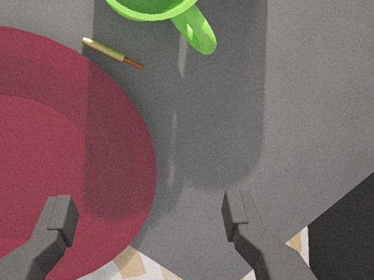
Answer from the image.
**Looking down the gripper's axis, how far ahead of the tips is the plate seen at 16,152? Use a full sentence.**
In the pointing direction, the distance still to close between the jaws and the plate seen at 16,152 is 10 centimeters.

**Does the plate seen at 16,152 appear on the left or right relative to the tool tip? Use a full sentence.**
To line up with the plate seen at 16,152, the gripper must shift left.

